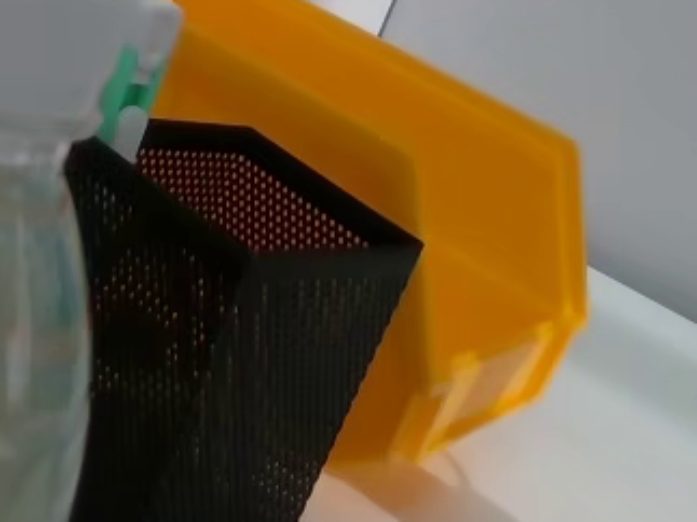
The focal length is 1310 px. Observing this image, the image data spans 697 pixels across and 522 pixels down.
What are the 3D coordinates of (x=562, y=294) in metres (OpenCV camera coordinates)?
(0.081, 0.013, 0.498)

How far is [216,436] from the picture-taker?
1.051 feet

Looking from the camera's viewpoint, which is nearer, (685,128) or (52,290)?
(52,290)

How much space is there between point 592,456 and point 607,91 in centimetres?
35.6

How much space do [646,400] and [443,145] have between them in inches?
7.86

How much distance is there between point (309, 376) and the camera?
1.104 ft

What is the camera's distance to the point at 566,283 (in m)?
0.50

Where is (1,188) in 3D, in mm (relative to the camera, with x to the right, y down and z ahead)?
(-40, -8, 152)

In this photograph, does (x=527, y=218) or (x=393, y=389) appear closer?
(x=393, y=389)

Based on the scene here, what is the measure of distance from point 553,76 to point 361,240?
0.53 m

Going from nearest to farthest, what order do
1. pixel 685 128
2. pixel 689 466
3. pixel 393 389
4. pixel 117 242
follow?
1. pixel 117 242
2. pixel 393 389
3. pixel 689 466
4. pixel 685 128

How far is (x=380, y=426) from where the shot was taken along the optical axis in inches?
15.65

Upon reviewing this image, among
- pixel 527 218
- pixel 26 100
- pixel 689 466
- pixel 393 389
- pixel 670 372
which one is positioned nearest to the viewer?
pixel 26 100

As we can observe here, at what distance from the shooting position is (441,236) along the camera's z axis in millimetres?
521

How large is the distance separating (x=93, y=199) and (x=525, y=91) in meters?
0.59

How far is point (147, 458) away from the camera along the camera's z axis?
1.029 feet

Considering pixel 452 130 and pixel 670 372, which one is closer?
pixel 452 130

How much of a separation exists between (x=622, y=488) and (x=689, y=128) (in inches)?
14.03

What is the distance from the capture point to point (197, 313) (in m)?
0.30

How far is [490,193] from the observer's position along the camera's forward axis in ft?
1.67

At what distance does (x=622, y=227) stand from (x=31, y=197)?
73.0 cm

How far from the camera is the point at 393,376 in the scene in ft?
1.28

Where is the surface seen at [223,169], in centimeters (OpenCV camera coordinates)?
(-3.6, -2.6, 37.8)
